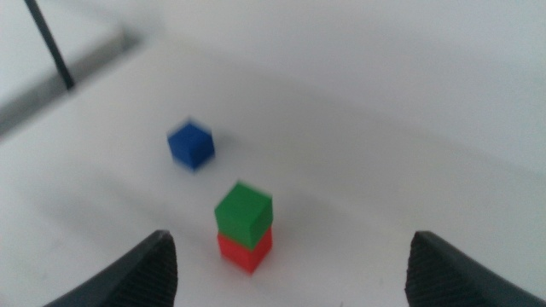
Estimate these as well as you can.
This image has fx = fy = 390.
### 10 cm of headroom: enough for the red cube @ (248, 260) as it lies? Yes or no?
yes

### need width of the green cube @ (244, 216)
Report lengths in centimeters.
Just about 6.4 cm.

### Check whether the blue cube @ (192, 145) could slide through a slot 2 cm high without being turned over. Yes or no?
no

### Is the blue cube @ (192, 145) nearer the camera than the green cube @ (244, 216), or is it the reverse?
The green cube is nearer the lens.

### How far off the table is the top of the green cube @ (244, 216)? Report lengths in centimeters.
Its top is 11.1 cm up.

